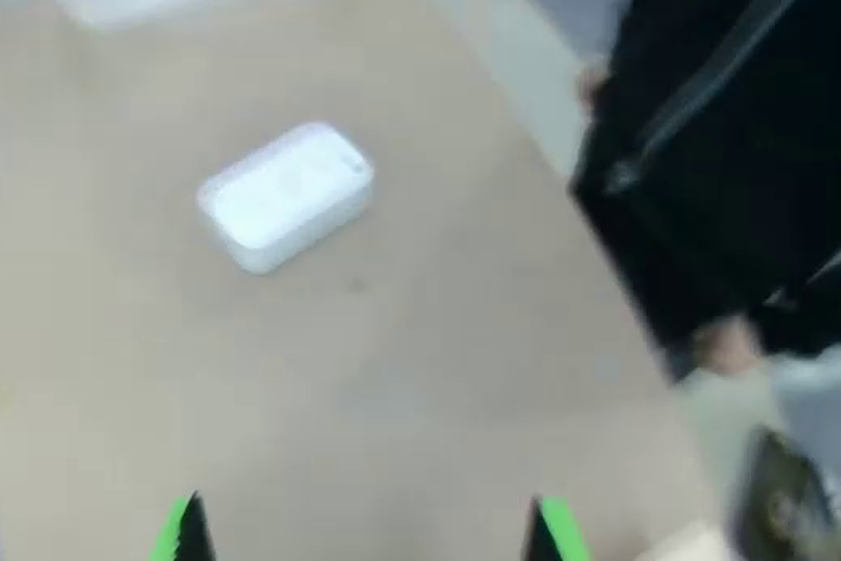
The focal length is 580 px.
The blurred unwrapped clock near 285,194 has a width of 9.4 centimetres.
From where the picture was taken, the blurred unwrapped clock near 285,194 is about 46.7 centimetres away.
